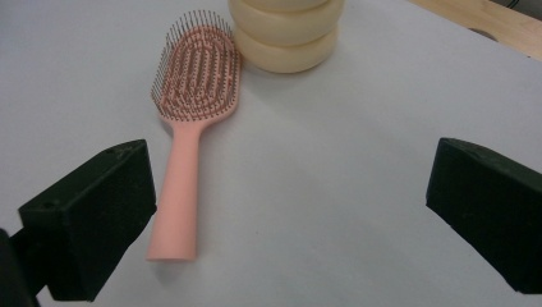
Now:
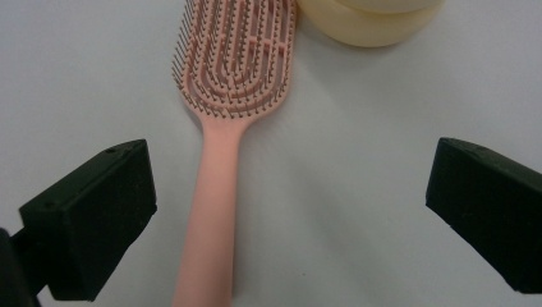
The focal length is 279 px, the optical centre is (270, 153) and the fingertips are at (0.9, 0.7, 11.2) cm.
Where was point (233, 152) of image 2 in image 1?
[194, 142]
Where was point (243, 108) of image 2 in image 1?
[202, 114]
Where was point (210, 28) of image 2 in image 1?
[179, 72]
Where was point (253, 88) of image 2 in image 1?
[210, 103]
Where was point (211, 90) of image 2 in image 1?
[179, 106]
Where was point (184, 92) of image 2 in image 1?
[160, 110]
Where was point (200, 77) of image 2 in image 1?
[171, 100]
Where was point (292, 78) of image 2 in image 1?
[239, 97]
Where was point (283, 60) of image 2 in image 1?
[231, 86]
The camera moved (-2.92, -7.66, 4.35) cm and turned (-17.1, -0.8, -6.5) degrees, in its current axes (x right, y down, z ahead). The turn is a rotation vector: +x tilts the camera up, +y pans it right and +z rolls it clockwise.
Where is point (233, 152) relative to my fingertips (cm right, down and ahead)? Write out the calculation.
Same point in image 1: (194, 142)
Lens distortion: small
Without the rotation = (194, 142) rotated by (17.1, 0.8, 6.5) degrees = (200, 46)
Shift in y = 46 - 152 = -106 px
Pixels from centre = 46 - 153 = -107 px
Depth = (focal length * move down - pixels from centre * move ahead) / shift = (279 * (-7.66) - (-107) * 4.35) / (-106) = (-2137.14 - (-465.45)) / (-106) = -1671.69 / (-106) = 15.8 cm
Right of the camera = (x - centre x) * depth / focal length = (233 - 270) * 15.8 / 279 = -2.1 cm
Down from the camera = (y - centre y) * depth / focal length = (152 - 153) * 15.8 / 279 = -0.1 cm
From the fingertips = (right, down, depth) - fingertips = (-2.1, -0.1, 15.8) - (0.9, 0.7, 11.2) = (-3.0, -0.8, 4.6) cm
Would closing now pinch that exact spot? no
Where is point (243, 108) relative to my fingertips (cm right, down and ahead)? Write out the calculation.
Same point in image 1: (202, 114)
Lens distortion: small
Without the rotation = (202, 114) rotated by (17.1, 0.8, 6.5) degrees = (210, 15)
Shift in y = 15 - 108 = -93 px
Pixels from centre = 15 - 153 = -138 px
Depth = (focal length * move down - pixels from centre * move ahead) / shift = (279 * (-7.66) - (-138) * 4.35) / (-93) = (-2137.14 - (-600.3)) / (-93) = -1536.84 / (-93) = 16.5 cm
Right of the camera = (x - centre x) * depth / focal length = (243 - 270) * 16.5 / 279 = -1.6 cm
Down from the camera = (y - centre y) * depth / focal length = (108 - 153) * 16.5 / 279 = -2.7 cm
From the fingertips = (right, down, depth) - fingertips = (-1.6, -2.7, 16.5) - (0.9, 0.7, 11.2) = (-2.5, -3.4, 5.3) cm
Would closing now pinch that exact spot? no
